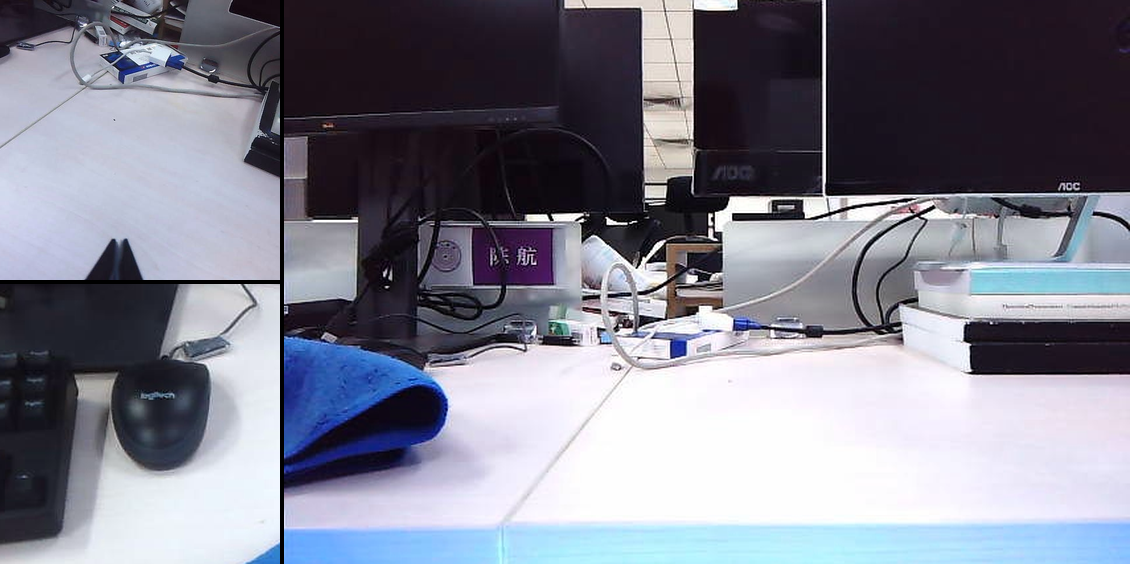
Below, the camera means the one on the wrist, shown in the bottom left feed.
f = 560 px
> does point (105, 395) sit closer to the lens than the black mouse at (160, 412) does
No.
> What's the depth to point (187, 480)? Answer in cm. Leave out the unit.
32.3
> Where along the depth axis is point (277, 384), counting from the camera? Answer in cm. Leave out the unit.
39.8
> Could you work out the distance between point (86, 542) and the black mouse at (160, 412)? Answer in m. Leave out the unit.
0.084
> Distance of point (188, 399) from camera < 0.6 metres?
Yes.
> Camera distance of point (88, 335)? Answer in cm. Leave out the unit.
46.7
